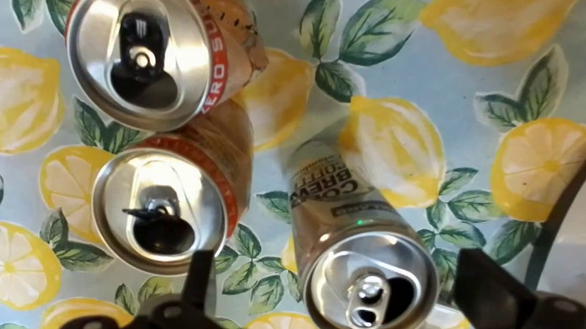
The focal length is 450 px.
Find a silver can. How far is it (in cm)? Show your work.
Location: (366, 269)
Opposite edges: (299, 274), (397, 213)
Span in the image = √((397 − 299)² + (274 − 213)²) = 115 px
True span ≈ 4.9 cm
Depth = focal length × true span ÷ span in the image = 450 × 4.9 ÷ 115 = 19.2 cm
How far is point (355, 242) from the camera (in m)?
0.17
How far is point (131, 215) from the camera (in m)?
0.17
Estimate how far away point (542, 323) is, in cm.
10.5
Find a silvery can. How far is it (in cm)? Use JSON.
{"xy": [163, 57], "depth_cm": 15.7}
